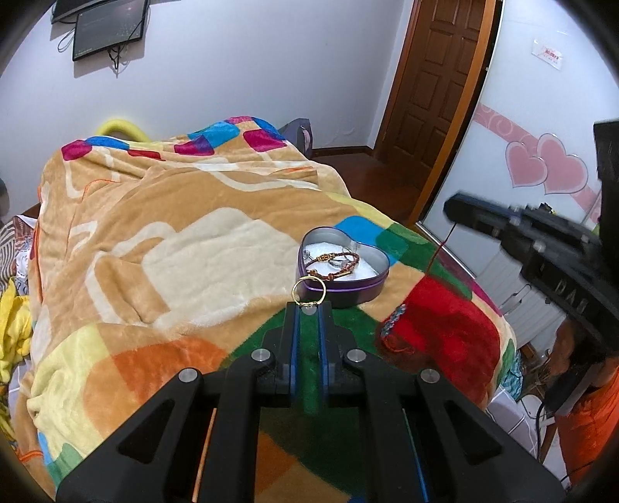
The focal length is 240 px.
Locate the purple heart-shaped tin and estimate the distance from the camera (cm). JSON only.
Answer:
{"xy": [343, 263], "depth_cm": 25.3}

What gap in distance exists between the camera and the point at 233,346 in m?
0.19

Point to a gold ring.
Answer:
(308, 291)

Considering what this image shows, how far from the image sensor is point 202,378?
6.7 cm

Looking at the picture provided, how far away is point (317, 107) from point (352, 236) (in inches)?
62.37

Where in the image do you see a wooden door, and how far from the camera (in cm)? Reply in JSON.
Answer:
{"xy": [437, 92], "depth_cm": 131.7}

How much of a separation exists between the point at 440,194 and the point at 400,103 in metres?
1.09

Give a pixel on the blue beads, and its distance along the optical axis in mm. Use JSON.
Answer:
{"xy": [391, 322], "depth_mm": 223}

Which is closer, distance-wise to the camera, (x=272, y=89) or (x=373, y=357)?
(x=373, y=357)

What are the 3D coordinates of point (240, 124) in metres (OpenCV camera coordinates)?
(-0.221, -0.399, 0.659)

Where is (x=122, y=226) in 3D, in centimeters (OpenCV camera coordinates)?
(-25.8, -3.1, 25.2)

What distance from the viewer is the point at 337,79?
4.658 ft

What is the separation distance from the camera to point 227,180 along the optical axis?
1.164ft

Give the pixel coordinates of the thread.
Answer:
(440, 247)

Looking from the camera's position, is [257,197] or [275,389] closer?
[275,389]

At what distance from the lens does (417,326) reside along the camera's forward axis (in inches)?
8.69

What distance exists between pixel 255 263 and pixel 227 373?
7.95 inches

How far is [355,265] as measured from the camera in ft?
0.84

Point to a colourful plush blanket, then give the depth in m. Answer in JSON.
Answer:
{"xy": [186, 247], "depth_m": 0.262}

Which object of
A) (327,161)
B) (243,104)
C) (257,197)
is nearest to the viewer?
(257,197)

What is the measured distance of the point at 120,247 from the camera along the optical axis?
23.5cm

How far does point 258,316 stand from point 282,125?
1.58 m

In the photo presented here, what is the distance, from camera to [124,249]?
23.4cm
